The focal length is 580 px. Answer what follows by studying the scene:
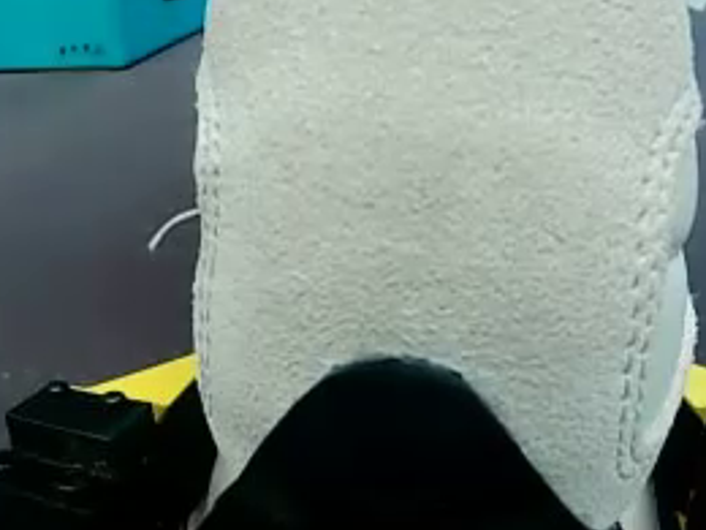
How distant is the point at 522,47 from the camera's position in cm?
5.6

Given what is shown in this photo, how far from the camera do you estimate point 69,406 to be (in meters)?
0.081

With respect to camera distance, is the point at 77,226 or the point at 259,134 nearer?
the point at 259,134

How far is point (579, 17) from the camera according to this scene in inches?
2.15

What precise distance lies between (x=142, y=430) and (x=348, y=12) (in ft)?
0.214

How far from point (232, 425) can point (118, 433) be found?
0.055ft

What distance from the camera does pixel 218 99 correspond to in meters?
0.068

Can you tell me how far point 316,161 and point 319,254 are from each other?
0.010 meters

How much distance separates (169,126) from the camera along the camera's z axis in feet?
1.027

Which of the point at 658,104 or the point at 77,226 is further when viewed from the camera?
the point at 77,226

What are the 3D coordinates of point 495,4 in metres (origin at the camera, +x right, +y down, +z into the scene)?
(0.015, -0.028, 0.056)

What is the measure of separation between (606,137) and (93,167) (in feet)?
0.867

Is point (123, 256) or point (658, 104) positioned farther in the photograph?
point (123, 256)

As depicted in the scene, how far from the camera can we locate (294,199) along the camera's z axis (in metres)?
0.065

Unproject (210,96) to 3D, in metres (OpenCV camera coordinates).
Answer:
(-0.018, -0.020, 0.069)

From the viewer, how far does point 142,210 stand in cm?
22.9

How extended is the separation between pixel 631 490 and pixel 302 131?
2.41 inches

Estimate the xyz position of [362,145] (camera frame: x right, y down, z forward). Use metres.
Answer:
(0.001, -0.013, 0.062)

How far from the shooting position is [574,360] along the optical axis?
61mm

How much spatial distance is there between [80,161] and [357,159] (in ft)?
0.838

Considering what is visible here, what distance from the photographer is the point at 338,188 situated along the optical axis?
0.063 metres
